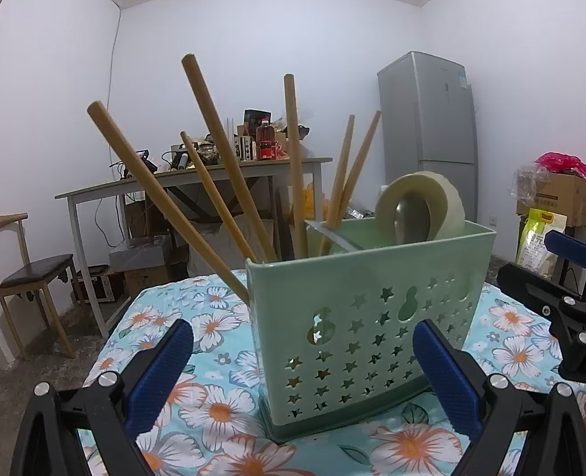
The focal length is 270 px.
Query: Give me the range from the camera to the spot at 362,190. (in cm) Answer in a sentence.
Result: Relative to the camera, the spot at 362,190 sits at a depth of 236.4 cm.
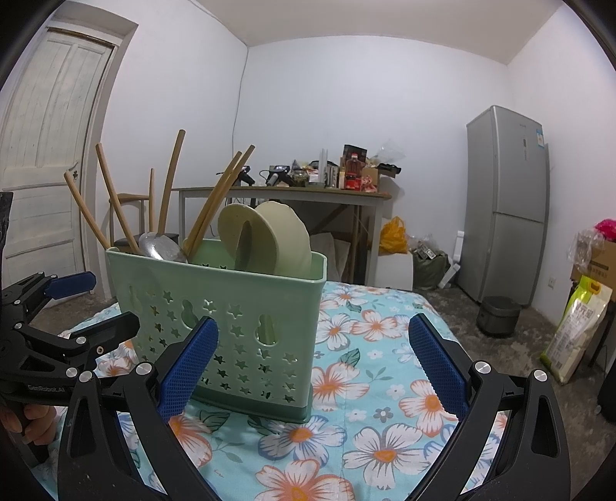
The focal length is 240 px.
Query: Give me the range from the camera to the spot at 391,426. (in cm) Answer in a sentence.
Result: Relative to the camera, the spot at 391,426 sits at a depth of 15.1 cm.
